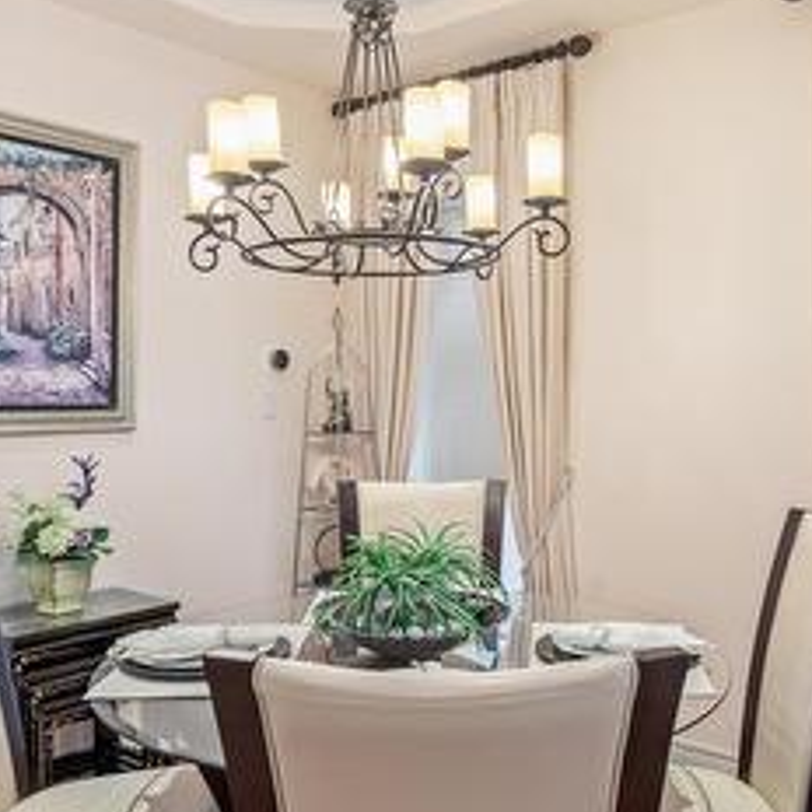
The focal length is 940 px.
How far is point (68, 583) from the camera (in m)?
2.896
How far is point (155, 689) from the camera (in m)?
1.828
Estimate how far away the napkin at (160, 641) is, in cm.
208.7
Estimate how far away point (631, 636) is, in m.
2.146
